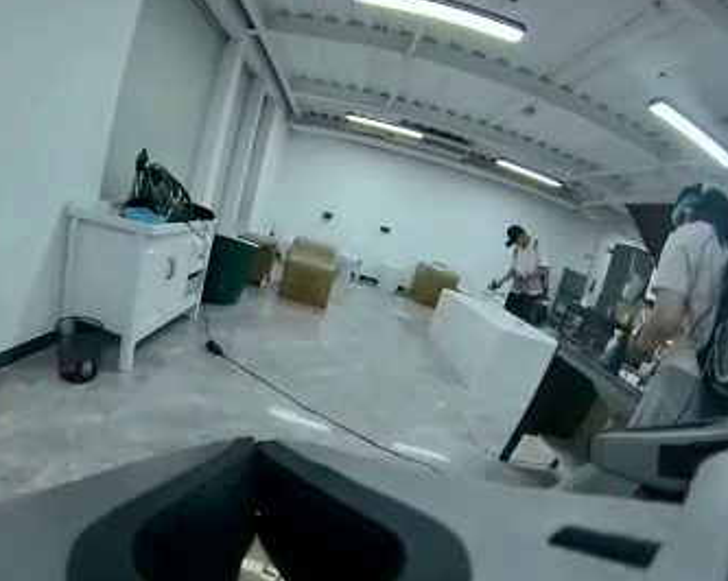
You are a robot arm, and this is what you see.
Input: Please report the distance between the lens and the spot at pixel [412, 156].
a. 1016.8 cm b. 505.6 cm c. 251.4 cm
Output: b. 505.6 cm
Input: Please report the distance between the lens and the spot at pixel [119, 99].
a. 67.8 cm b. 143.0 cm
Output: b. 143.0 cm
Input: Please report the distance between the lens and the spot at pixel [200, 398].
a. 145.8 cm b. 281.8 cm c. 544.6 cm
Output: a. 145.8 cm
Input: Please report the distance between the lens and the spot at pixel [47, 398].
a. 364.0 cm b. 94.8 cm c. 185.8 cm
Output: b. 94.8 cm
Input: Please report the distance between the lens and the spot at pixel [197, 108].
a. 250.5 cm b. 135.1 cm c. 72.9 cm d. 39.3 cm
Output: a. 250.5 cm
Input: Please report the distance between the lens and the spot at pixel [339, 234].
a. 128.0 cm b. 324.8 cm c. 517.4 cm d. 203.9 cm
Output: c. 517.4 cm
